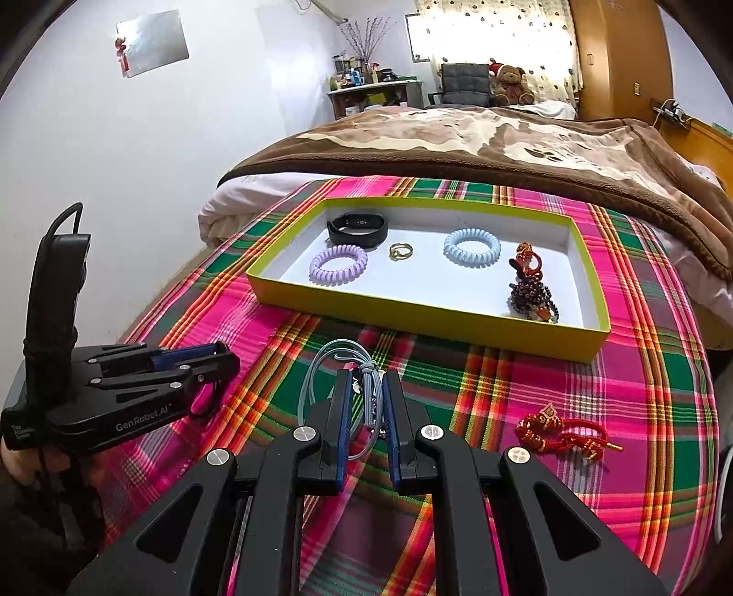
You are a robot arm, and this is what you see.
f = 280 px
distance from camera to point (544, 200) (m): 0.298
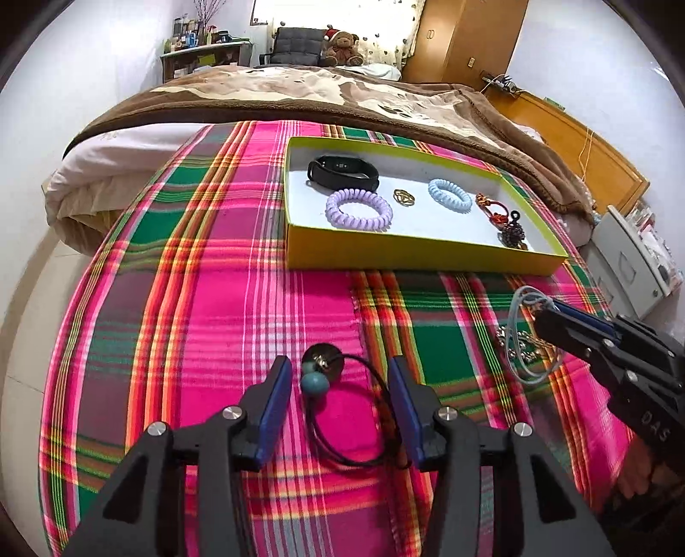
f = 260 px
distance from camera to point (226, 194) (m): 0.198
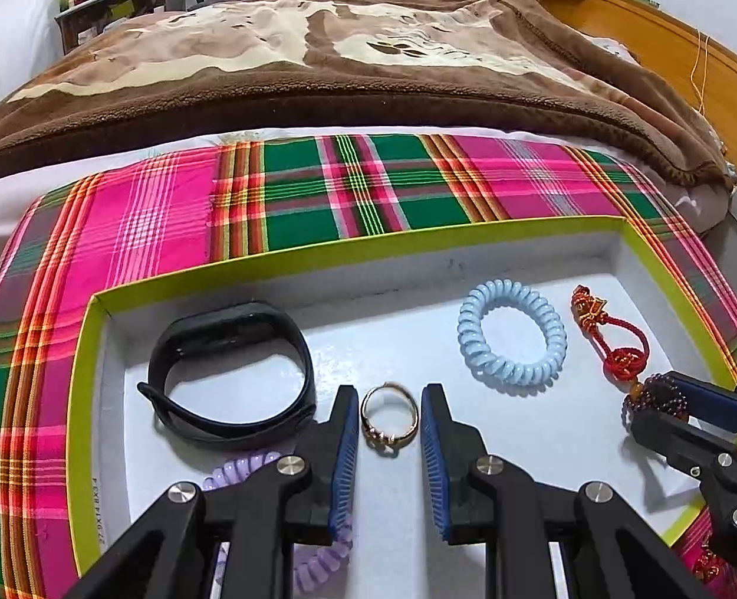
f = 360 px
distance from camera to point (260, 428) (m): 0.109
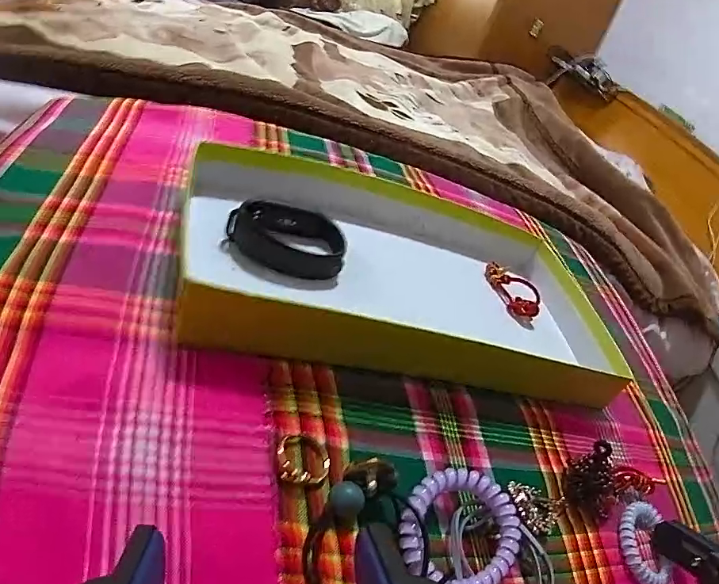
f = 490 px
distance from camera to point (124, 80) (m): 0.483
